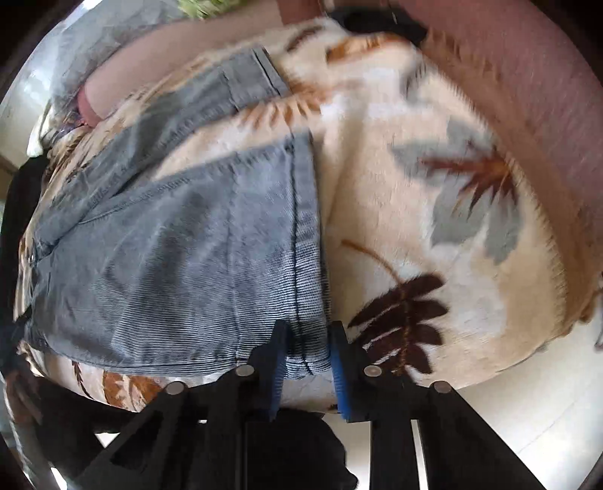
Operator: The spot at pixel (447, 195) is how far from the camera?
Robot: Its depth is about 14.4 cm.
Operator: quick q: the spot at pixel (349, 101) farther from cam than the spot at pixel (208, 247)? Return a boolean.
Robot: True
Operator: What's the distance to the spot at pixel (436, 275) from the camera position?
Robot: I'd estimate 13.2 cm.
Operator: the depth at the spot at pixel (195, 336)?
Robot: It's roughly 12.9 cm from the lens.
